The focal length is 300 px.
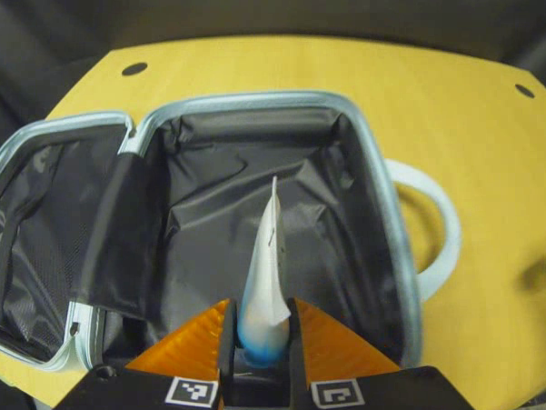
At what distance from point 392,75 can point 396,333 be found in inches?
17.93

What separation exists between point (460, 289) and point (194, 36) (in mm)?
685

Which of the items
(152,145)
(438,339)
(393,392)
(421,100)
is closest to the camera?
(393,392)

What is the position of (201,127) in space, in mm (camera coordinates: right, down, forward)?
(-80, -97, 305)

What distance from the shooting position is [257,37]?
0.520m

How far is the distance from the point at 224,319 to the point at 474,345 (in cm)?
24.9

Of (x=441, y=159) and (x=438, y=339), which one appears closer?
(x=438, y=339)

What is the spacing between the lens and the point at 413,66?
1.479ft

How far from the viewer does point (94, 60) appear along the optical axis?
541 mm

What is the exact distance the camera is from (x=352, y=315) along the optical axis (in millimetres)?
225

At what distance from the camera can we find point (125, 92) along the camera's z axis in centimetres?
43.3

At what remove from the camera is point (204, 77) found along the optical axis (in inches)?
17.33

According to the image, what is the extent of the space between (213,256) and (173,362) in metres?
0.182

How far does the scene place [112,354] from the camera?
0.547ft

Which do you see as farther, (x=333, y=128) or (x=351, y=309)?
(x=333, y=128)

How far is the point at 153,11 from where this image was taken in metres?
0.441

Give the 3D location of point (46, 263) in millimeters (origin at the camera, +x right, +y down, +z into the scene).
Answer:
(-215, 68, 212)

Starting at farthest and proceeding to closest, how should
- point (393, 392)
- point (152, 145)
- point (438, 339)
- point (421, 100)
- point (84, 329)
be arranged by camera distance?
point (421, 100) > point (152, 145) > point (438, 339) > point (84, 329) > point (393, 392)

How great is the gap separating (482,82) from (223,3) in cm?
56.0

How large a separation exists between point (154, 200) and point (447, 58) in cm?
65.1

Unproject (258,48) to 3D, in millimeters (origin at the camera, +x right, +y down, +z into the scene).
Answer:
(-27, -345, 491)

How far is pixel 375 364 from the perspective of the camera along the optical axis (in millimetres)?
83

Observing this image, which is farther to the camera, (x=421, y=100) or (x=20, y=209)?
(x=421, y=100)
